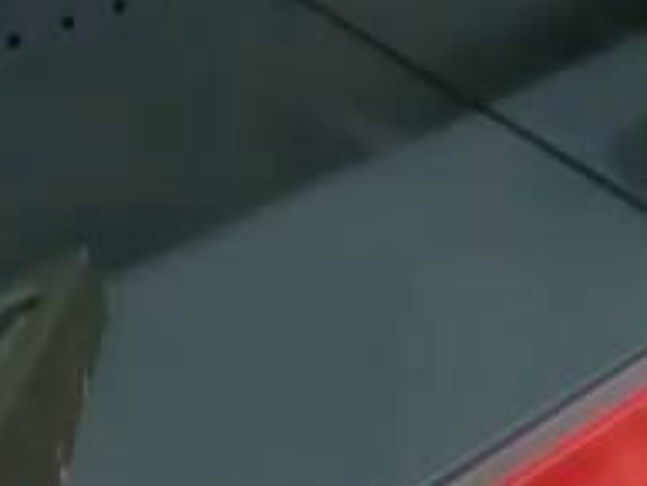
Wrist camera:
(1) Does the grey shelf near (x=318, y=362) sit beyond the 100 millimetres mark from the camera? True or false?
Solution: True
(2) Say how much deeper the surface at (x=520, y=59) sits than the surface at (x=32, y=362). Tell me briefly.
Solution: Roughly 381 millimetres farther from the camera.
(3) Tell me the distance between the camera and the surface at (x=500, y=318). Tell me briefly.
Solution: 356 millimetres.
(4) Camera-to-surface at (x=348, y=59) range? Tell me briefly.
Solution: That's 508 millimetres.
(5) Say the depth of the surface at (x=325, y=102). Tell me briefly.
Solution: About 479 millimetres from the camera.
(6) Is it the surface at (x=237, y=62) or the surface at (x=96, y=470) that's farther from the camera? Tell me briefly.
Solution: The farther one is the surface at (x=237, y=62).
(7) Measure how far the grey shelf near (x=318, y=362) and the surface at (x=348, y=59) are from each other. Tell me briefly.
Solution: That's roughly 198 millimetres.
